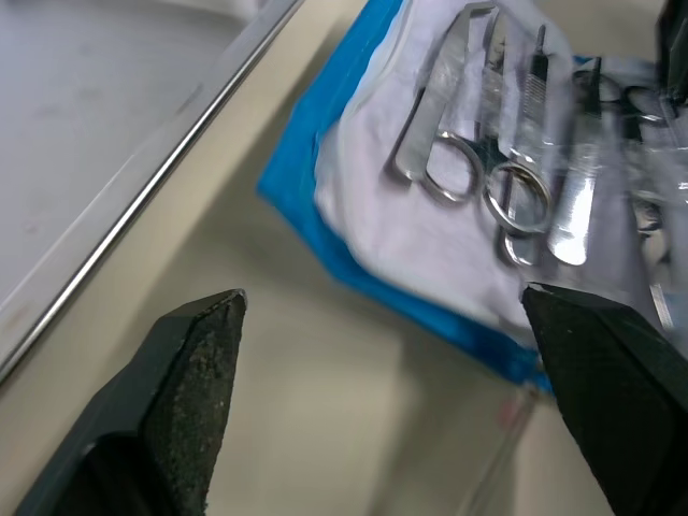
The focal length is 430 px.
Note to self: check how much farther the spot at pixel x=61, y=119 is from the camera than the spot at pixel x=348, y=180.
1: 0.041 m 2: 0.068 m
2

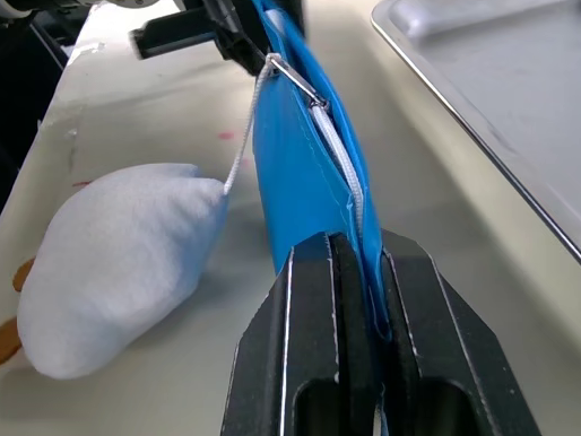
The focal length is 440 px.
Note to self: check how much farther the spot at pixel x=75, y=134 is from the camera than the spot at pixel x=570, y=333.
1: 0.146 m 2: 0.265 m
1

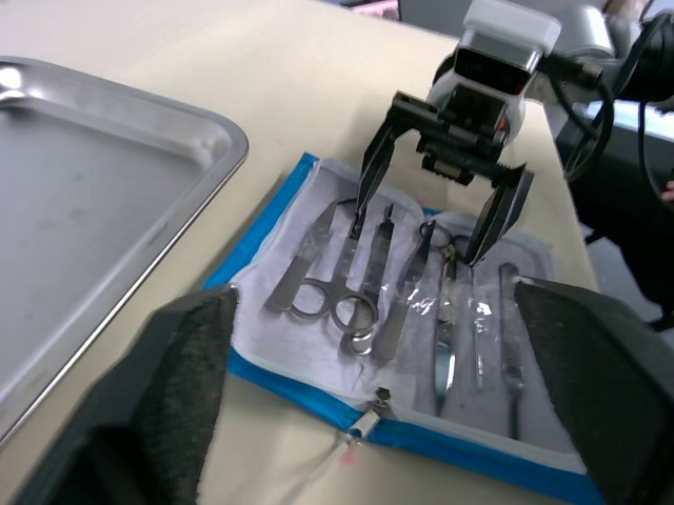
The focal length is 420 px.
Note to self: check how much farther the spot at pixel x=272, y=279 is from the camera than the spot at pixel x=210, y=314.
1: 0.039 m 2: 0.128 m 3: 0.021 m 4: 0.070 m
2

